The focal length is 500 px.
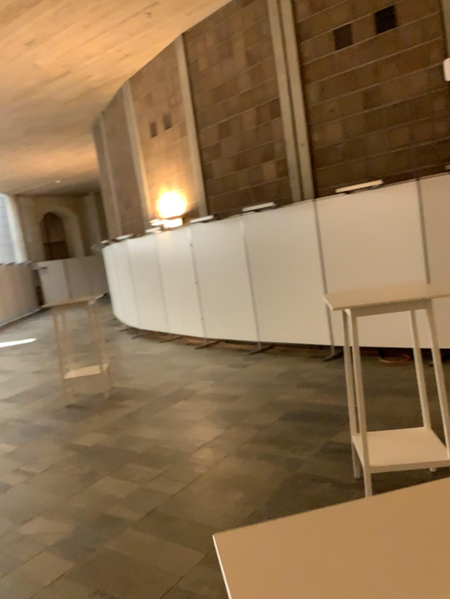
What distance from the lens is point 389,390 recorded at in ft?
14.8

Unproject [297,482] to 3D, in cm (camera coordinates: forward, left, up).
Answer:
(318, -47, -120)

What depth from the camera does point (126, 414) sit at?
494 centimetres

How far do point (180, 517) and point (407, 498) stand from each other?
2520mm

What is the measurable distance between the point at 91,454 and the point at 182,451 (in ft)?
2.61

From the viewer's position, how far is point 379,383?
477 centimetres

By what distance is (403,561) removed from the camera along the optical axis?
1.95 ft

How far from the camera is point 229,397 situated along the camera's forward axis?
498 centimetres

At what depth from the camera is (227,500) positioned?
3.09m

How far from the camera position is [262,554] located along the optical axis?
0.63 meters

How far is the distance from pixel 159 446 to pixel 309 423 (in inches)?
48.3

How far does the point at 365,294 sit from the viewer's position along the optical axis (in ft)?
9.24

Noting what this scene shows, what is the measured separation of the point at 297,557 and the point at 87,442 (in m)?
4.08

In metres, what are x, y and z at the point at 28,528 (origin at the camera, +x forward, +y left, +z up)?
(3.07, 1.19, -1.44)

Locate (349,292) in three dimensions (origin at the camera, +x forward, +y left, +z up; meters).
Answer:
(2.86, -0.71, 0.00)

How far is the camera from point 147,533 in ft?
9.30
